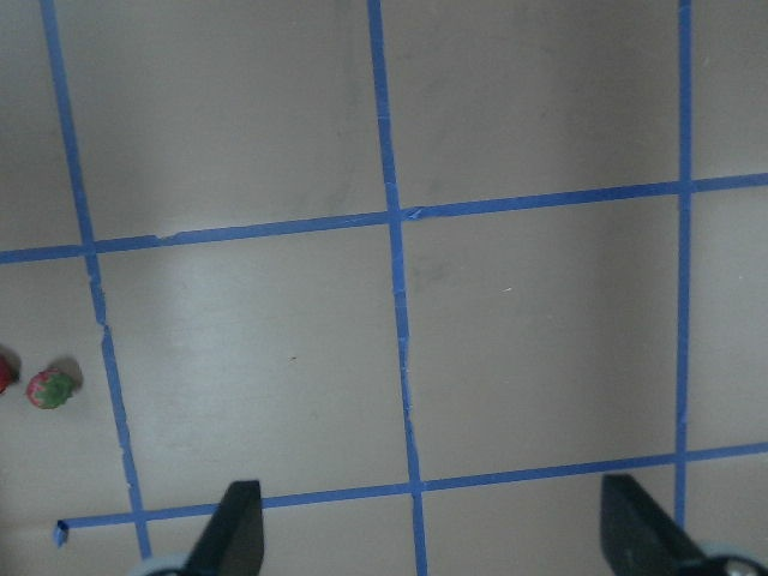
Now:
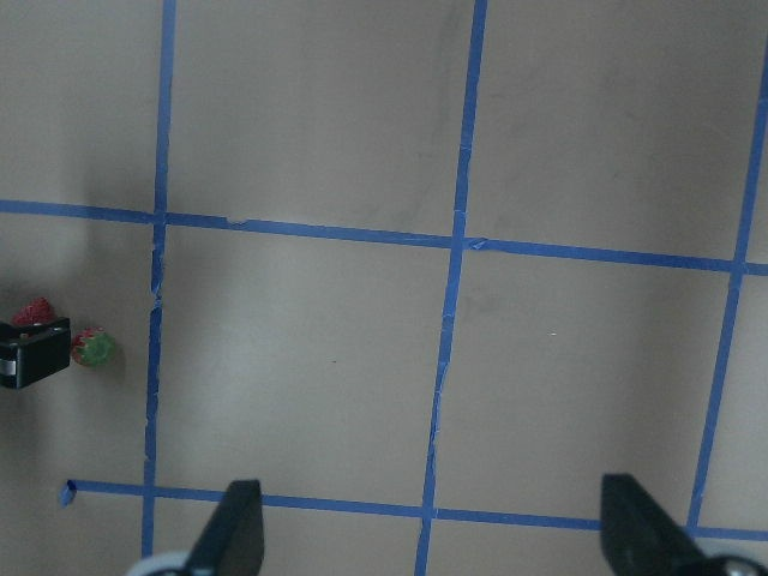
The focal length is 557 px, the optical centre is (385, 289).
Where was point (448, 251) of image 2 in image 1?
[386, 226]
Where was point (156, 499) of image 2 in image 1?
[148, 523]
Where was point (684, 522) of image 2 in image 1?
[672, 452]
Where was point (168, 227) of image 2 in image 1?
[99, 255]
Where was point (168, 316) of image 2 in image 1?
[119, 343]
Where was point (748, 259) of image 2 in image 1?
[693, 177]
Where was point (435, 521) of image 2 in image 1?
[425, 494]
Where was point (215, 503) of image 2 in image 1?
[206, 515]
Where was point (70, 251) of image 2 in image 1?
[6, 297]
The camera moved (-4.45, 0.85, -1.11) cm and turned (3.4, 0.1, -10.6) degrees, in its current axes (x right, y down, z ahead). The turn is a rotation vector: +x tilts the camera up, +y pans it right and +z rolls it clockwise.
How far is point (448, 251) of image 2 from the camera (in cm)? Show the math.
Match in image 1: (386, 226)
Lens distortion: small
With the camera's turn undone = (386, 226) rotated by (-3.4, -0.1, 10.6) degrees = (394, 260)
Disparity in x = 394 - 448 = -54 px
Pixels from centre = 394 - 385 = 9 px
Depth = (focal length × move right - pixels from centre × move ahead) / disparity = (557 × (-4.45) - 9 × (-1.11)) / (-54) = (-2478.65 - (-9.99)) / (-54) = -2468.66 / (-54) = 45.7 cm
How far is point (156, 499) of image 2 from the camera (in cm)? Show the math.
Match in image 1: (148, 523)
Lens distortion: small
With the camera's turn undone = (148, 523) rotated by (-3.4, -0.1, 10.6) degrees = (98, 513)
Disparity in x = 98 - 156 = -58 px
Pixels from centre = 98 - 385 = -287 px
Depth = (focal length × move right - pixels from centre × move ahead) / disparity = (557 × (-4.45) - (-287) × (-1.11)) / (-58) = (-2478.65 - 318.57) / (-58) = -2797.22 / (-58) = 48.2 cm
